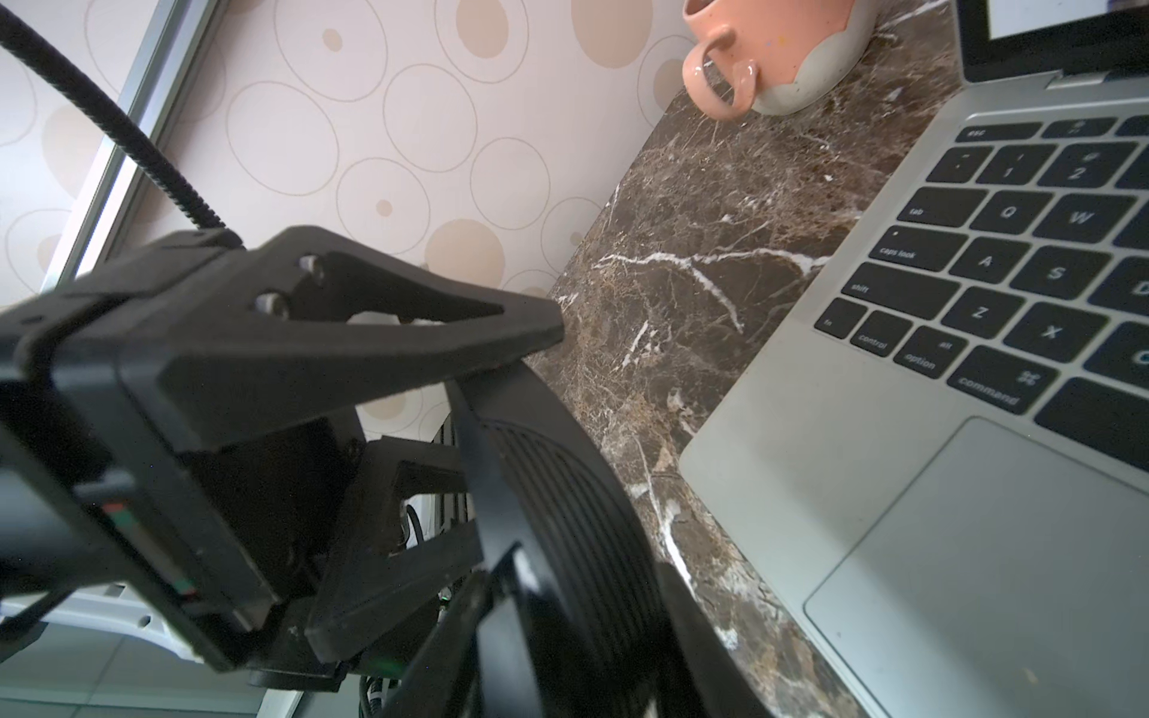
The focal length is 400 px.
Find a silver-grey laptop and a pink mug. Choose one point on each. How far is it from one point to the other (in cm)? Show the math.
Silver-grey laptop: at (915, 462), depth ≈ 13.8 cm
Pink mug: at (784, 48), depth ≈ 24.1 cm
Offset across the image ≈ 20.7 cm
Depth offset = 24.1 - 13.8 = 10.3 cm
Distance = sqrt(offset across the image^2 + depth offset^2) = sqrt(20.7^2 + 10.3^2) = 23.1 cm
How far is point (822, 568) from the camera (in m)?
0.146
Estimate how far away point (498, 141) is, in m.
0.496
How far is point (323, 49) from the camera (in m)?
0.417
